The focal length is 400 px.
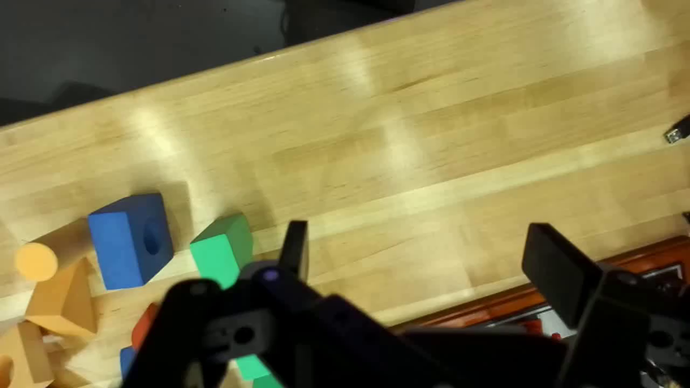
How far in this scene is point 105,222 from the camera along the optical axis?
1.162ft

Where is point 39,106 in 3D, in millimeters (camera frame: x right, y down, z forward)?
(-1078, -307, 1395)

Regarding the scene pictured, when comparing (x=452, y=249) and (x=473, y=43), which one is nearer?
(x=473, y=43)

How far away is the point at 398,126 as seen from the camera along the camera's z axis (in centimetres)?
42.1

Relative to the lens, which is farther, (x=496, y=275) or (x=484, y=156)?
(x=496, y=275)

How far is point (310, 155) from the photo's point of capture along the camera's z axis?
424 mm

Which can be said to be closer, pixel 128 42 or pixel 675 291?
pixel 675 291

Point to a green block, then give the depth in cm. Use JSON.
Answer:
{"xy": [216, 257], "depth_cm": 36.2}

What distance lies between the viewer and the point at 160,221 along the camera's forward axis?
411 mm

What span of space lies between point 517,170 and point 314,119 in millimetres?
229

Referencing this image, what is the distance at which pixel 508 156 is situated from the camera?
1.416 feet

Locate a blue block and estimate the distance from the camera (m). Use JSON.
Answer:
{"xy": [124, 240], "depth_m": 0.358}

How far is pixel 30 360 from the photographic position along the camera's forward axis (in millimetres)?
420

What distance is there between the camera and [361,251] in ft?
1.471

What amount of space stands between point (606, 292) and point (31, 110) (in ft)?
5.827

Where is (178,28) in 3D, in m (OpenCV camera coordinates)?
(-0.570, -0.568, 1.353)

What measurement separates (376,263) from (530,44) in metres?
0.285

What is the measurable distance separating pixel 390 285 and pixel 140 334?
279 mm

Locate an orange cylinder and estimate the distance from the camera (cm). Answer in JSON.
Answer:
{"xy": [36, 262], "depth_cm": 36.1}

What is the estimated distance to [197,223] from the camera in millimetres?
434
